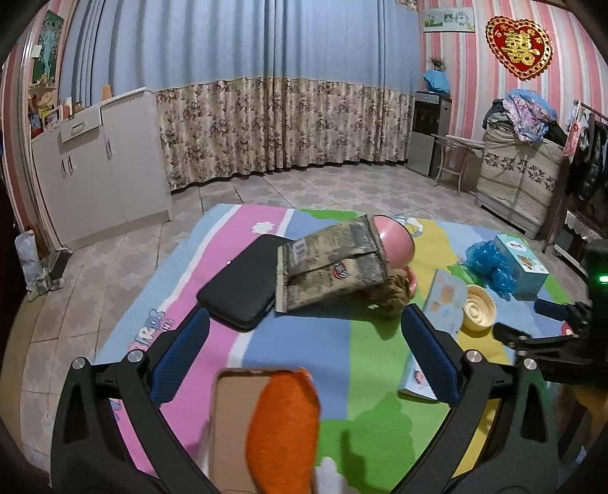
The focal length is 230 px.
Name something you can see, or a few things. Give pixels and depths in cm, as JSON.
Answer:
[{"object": "black case", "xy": [243, 281], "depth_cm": 26.0}]

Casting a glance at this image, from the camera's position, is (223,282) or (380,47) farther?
(380,47)

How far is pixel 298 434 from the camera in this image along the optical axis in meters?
0.111

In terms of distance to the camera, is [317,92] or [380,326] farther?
[317,92]

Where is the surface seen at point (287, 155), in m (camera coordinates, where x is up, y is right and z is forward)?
(0.855, -0.161, 2.229)

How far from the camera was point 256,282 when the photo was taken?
26.2 centimetres

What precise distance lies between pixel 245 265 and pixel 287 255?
54 millimetres

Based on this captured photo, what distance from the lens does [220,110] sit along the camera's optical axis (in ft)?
5.638

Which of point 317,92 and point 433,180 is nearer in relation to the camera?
point 317,92

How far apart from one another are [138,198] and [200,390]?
155.0cm

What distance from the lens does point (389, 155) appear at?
2.660 metres

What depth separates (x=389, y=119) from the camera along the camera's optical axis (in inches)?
94.39

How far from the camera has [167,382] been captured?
60mm

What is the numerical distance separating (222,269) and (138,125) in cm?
136.6

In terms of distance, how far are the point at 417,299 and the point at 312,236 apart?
5.87 inches

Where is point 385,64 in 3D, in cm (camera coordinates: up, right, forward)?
(202.6, 93.5, 199.9)

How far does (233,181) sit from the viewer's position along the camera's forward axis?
6.836 ft

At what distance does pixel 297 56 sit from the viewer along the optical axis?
1.707 meters
